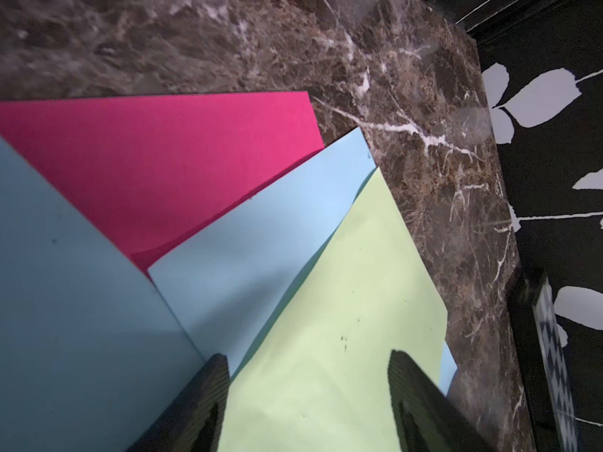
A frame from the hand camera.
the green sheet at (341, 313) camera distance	140 mm
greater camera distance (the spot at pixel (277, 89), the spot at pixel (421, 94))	The spot at pixel (421, 94)
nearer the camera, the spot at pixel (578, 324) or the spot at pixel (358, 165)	The spot at pixel (358, 165)
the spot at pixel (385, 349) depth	162 mm
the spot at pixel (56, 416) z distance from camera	71 mm
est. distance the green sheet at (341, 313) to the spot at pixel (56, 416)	113 mm
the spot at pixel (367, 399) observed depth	146 mm
